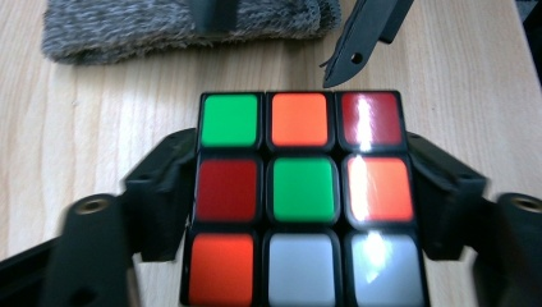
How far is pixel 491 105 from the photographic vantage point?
13.4cm

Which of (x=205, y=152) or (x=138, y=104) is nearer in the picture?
(x=205, y=152)

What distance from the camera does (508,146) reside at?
0.127 m

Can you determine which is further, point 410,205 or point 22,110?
point 22,110

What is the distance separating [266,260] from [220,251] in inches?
0.42

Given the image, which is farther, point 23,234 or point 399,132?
point 23,234

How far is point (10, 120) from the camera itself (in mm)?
143

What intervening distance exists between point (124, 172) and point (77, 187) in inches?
0.91

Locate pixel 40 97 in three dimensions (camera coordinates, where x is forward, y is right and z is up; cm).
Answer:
(14.7, -12.3, 3.0)

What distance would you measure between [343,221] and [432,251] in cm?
2.7

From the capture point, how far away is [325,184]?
6.5cm

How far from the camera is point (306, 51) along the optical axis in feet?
0.486

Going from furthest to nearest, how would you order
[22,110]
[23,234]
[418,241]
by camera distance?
[22,110]
[23,234]
[418,241]

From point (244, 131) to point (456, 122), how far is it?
11.4cm

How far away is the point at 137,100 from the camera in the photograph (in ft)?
0.472

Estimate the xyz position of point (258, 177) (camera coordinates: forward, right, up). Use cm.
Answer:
(6.7, -0.3, -0.6)

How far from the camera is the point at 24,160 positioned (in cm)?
13.6

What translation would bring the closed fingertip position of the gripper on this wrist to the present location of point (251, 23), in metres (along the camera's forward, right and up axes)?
(0.002, -0.018, 0.055)

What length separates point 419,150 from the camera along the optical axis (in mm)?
75

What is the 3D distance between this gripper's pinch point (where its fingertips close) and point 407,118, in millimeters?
63

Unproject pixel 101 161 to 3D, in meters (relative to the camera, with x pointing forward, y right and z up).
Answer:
(0.134, -0.082, -0.004)

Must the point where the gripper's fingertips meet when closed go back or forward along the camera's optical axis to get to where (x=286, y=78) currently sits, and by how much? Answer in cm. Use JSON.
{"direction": "forward", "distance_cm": 3.2}

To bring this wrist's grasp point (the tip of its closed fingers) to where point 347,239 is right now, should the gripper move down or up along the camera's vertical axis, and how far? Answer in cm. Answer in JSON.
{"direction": "down", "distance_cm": 1.7}

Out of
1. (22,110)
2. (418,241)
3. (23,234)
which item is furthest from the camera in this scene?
(22,110)

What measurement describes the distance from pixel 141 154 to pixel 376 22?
0.377 ft

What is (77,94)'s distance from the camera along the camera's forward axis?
0.481ft

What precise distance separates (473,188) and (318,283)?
0.040m
